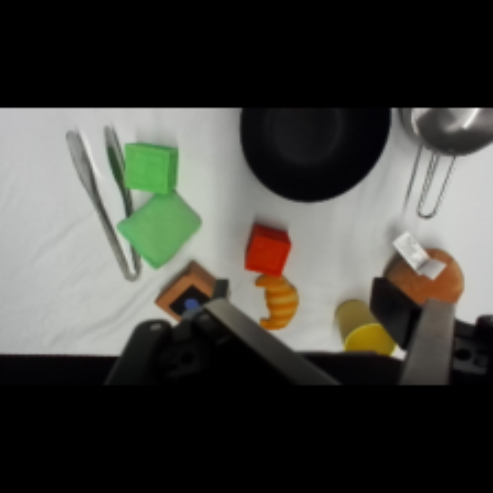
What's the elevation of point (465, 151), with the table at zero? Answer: 4.3 centimeters
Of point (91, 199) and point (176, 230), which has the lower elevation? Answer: Point (91, 199)
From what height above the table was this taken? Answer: 41.2 centimeters
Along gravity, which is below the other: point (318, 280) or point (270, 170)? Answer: Point (318, 280)
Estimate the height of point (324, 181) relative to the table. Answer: 3.0 centimeters
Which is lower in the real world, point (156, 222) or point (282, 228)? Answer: Point (282, 228)
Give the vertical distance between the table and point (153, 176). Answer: 5.1 centimeters
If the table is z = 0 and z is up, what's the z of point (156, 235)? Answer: 5.3 centimeters
